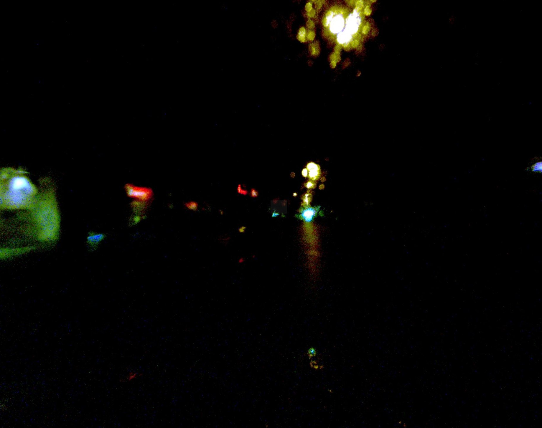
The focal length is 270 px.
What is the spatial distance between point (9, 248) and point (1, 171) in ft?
9.02

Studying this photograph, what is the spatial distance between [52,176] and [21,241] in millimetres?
2647

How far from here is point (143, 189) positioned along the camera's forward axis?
1902 centimetres

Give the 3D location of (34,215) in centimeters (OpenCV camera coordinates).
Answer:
(-893, 7, 1182)

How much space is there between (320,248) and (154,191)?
13591mm

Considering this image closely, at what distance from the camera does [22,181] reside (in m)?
11.4

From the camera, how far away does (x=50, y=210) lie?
471 inches

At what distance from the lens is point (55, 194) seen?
11947mm

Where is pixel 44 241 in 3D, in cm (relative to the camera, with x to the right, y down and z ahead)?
(-869, 108, 1200)

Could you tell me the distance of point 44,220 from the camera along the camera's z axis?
1197cm

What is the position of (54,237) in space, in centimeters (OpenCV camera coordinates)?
(-834, 92, 1196)

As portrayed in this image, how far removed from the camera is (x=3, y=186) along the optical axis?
35.3 feet

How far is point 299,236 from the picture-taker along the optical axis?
17.2 metres

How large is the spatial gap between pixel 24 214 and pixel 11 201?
0.70 m

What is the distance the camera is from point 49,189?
1195 centimetres

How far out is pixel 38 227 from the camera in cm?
1198
